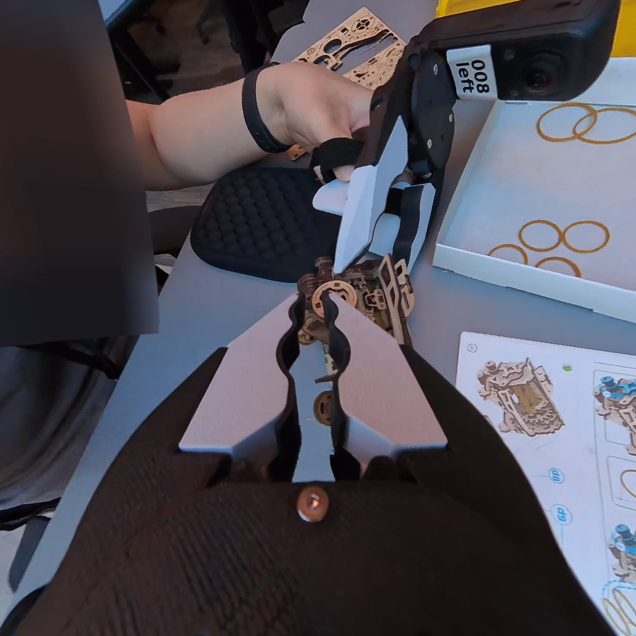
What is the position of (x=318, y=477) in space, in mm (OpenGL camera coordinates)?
(0, -122, -205)

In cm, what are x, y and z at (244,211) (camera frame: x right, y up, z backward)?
(-8.0, 11.7, -29.1)

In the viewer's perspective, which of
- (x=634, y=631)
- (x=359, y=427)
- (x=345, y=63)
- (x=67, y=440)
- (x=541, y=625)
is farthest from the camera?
(x=345, y=63)

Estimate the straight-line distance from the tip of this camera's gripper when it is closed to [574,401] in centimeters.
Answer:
18.2

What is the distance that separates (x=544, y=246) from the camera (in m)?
0.207

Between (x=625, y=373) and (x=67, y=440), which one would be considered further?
(x=67, y=440)

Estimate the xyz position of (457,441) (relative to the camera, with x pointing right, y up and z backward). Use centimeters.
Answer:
(3.4, -3.0, -6.5)

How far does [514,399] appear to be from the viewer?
18.3 centimetres

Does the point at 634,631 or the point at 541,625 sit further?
the point at 634,631

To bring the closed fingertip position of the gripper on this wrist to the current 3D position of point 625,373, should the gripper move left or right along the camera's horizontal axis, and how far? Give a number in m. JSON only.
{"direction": "right", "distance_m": 0.198}

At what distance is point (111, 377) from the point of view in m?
0.326

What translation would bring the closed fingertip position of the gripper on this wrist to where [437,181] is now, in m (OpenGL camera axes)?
(0.099, 0.099, -0.065)

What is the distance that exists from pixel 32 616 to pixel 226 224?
0.298 metres

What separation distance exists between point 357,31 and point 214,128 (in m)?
0.239

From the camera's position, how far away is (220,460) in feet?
0.202

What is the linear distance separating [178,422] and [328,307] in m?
0.078

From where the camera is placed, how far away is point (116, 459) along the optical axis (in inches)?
2.43

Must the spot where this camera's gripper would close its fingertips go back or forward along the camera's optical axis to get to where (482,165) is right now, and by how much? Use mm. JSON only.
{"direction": "forward", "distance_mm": 90}

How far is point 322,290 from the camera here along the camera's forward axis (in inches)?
6.37

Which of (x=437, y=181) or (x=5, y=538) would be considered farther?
(x=5, y=538)

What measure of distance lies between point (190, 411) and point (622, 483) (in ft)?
0.774

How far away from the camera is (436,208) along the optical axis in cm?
22.8

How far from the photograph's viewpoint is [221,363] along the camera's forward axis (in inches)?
3.49

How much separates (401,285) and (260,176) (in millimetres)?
209

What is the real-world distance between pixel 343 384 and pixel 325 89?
0.221 metres

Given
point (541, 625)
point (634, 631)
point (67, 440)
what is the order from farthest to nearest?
point (67, 440), point (634, 631), point (541, 625)

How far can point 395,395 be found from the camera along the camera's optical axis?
77 mm
